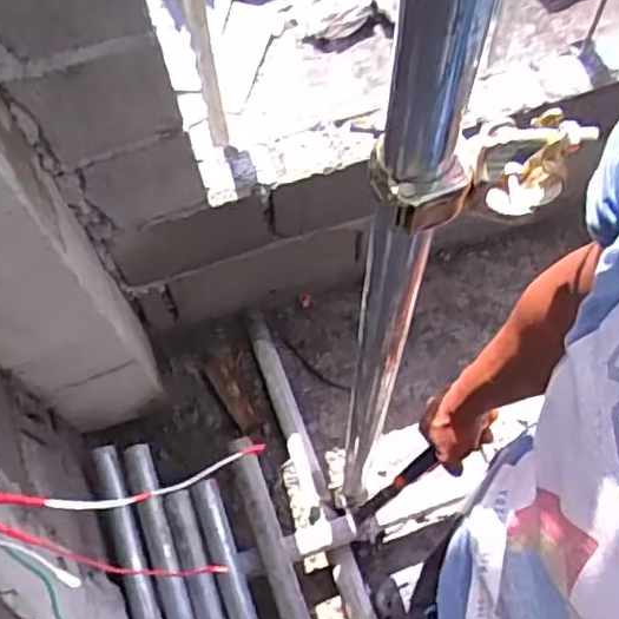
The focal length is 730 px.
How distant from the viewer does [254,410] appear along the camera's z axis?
5.160ft

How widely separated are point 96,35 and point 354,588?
3.497 feet

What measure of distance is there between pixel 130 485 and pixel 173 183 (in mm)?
603

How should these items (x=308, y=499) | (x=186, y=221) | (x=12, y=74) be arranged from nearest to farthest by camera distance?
(x=12, y=74) → (x=186, y=221) → (x=308, y=499)

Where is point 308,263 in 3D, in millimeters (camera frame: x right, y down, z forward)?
(-3, -101, 1596)

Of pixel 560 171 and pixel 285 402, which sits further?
pixel 285 402

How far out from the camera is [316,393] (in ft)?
5.37

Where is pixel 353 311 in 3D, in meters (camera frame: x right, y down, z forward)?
(0.102, 0.005, 1.720)

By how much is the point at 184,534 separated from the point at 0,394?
0.44m

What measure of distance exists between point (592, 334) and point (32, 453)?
104.8 centimetres

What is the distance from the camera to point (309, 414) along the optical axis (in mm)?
1623

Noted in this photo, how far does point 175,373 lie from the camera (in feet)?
5.41

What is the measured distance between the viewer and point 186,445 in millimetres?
1575

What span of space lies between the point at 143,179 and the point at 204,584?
28.47 inches

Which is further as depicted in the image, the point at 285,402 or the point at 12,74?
the point at 285,402

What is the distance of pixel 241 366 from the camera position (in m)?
1.63

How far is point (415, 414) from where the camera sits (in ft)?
5.44

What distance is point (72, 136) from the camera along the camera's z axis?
3.352 feet

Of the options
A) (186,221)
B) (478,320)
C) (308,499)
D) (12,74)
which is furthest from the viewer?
(478,320)

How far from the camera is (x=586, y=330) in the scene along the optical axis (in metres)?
0.32

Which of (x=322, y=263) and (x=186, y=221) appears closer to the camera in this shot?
(x=186, y=221)

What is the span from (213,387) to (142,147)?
2.246ft

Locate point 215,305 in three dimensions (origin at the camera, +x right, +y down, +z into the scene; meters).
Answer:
(-0.206, -0.008, 1.596)
